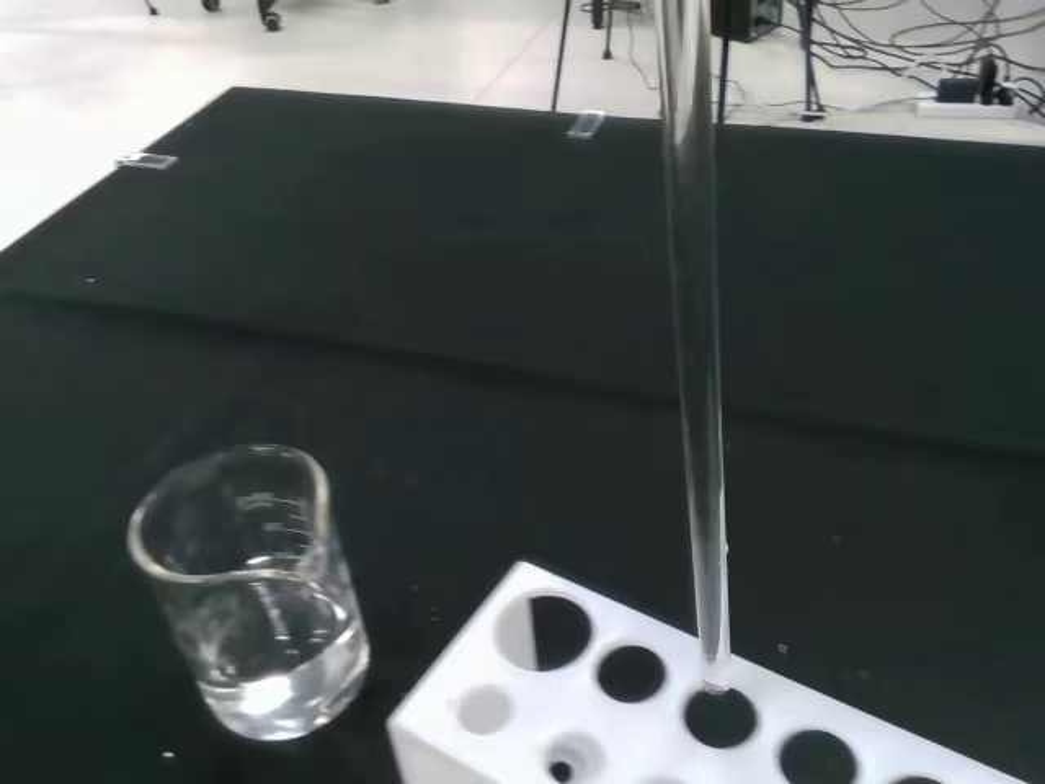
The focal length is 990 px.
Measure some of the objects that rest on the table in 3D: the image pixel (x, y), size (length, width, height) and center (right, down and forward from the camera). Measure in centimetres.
1. clear glass beaker: [239, 549]; [6.9, 6.7, 9.9]; [-9.9, 8.0, 38.5] cm

